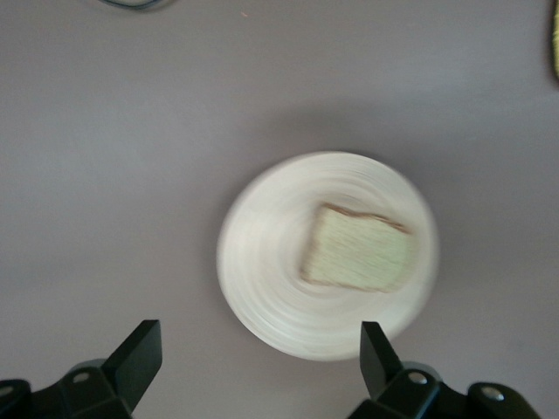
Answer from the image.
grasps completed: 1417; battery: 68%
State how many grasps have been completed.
1417 grasps
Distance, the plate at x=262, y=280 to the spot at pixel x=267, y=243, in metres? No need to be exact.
Straight line: 0.05 m.
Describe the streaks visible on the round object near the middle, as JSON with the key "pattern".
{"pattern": "faint concentric circular streaks"}
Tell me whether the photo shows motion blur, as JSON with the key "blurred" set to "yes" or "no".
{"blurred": "yes"}
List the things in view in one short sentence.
A slice of bread on a white plate, two black gripper fingers, a dark curved edge at the top left and a bit of something yellowish at the right edge are in view on a grey surface.
